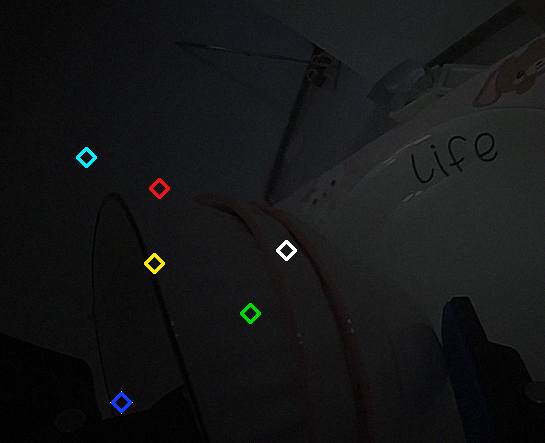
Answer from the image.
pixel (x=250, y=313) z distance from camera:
3.3 inches.
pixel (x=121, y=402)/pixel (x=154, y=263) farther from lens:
Pixel (x=121, y=402).
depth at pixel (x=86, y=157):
99.0 inches.
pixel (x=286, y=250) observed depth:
3.9 inches.
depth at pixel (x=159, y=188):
105.6 inches.
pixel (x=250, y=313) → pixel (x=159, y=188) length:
106.3 inches.
